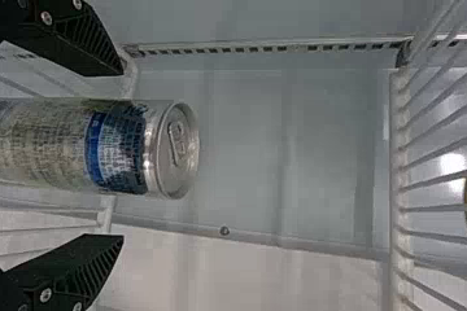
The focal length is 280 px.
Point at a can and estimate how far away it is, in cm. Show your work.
Pixel: (86, 145)
Edge pixels: (92, 191), (95, 100)
Size in the image = √((95 − 92)² + (191 − 100)²) = 91 px
Real size ≈ 4.7 cm
Depth = focal length × real size / size in the image = 280 × 4.7 / 91 = 14.5 cm
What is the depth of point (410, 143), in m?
0.216
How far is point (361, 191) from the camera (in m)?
0.272
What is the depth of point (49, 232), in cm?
30.3
